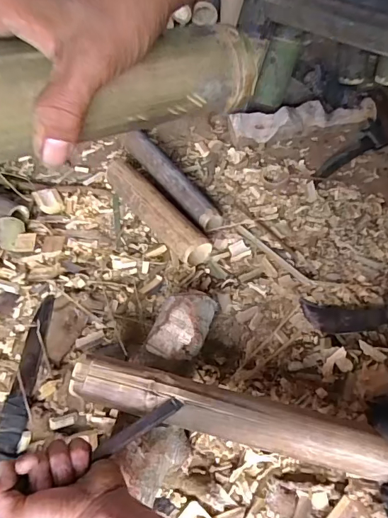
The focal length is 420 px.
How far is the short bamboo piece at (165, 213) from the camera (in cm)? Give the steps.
Opposite edges: (107, 165), (206, 263)
Physical span ≈ 24.6 cm
Span in the image = √((206 - 107)² + (263 - 165)²) = 139 px
Distance = focal length · physical span / span in the image = 420 · 24.6 / 139 = 74.3 cm
